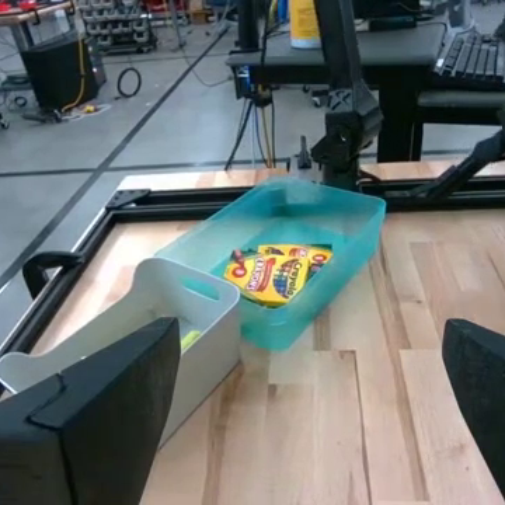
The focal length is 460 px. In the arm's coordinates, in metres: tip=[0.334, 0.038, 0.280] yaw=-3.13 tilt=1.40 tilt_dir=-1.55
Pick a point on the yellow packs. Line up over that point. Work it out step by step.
Yellow packs: pixel (278, 267)
Spot straight below the gripper: below the image
Error right in the image ≈ -0.019 m
Error up in the image ≈ 0.388 m
Image right, in the arm's axes = (cos(yaw), sin(yaw)) = (cos(-3.13), sin(-3.13)) = (-1.000, -0.012)
Image up, in the arm's axes = (-sin(yaw), cos(yaw)) = (0.012, -1.000)
Move = error right · image right + error up · image up = -0.019 · (-1.000, -0.012) + 0.388 · (0.012, -1.000) = (0.024, -0.388) m
Goal = tip + move = (0.334, 0.038) + (0.024, -0.388) = (0.358, -0.350) m
Length of the move = √(0.024² + (-0.388)²) = 0.389 m
Lined up before the move (within 0.02 m)? 0.389 ≥ 0.02, so no
